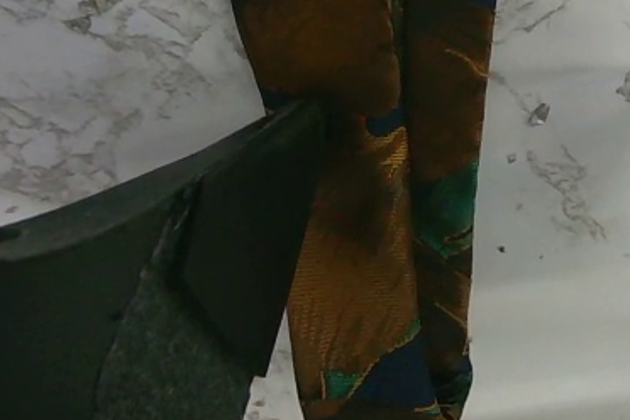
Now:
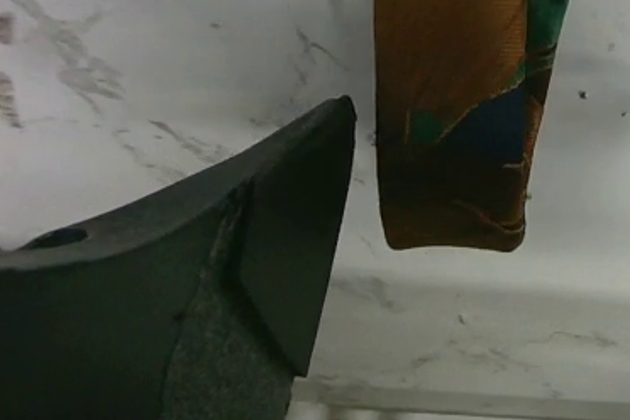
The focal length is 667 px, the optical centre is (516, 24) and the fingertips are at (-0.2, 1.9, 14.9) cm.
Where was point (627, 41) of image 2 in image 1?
[532, 199]
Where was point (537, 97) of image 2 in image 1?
[462, 271]
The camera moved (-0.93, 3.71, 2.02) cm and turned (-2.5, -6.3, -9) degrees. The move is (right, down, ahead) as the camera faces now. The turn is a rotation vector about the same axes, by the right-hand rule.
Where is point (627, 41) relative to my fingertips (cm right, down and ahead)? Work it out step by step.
In image 1: (532, 199)
Lens distortion: small
Corrected for the turn = (532, 199) rotated by (2.5, 6.3, 9) degrees = (580, 175)
Shift in y = 175 - 41 = 134 px
Pixels from centre = 175 - 24 = 151 px
Depth = (focal length × move down - pixels from centre × move ahead) / shift = (667 × 3.71 - 151 × 2.02) / 134 = (2474.57 - 305.02) / 134 = 2169.55 / 134 = 16.2 cm
Right of the camera = (x - centre x) × depth / focal length = (627 - 516) × 16.2 / 667 = 2.7 cm
Down from the camera = (y - centre y) × depth / focal length = (41 - 24) × 16.2 / 667 = 0.4 cm
From the fingertips = (right, down, depth) - fingertips = (2.7, 0.4, 16.2) - (-0.2, 1.9, 14.9) = (2.9, -1.5, 1.3) cm
Between the fingers? no
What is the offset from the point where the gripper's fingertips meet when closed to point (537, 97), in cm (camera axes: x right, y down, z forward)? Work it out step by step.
In image 1: (462, 271)
Lens distortion: small
Corrected for the turn = (462, 271) rotated by (2.5, 6.3, 9) degrees = (501, 232)
Shift in y = 232 - 97 = 135 px
Pixels from centre = 232 - 24 = 208 px
Depth = (focal length × move down - pixels from centre × move ahead) / shift = (667 × 3.71 - 208 × 2.02) / 135 = (2474.57 - 420.16) / 135 = 2054.41 / 135 = 15.2 cm
Right of the camera = (x - centre x) × depth / focal length = (537 - 516) × 15.2 / 667 = 0.5 cm
Down from the camera = (y - centre y) × depth / focal length = (97 - 24) × 15.2 / 667 = 1.7 cm
From the fingertips = (right, down, depth) - fingertips = (0.5, 1.7, 15.2) - (-0.2, 1.9, 14.9) = (0.7, -0.2, 0.3) cm
Between the fingers? yes
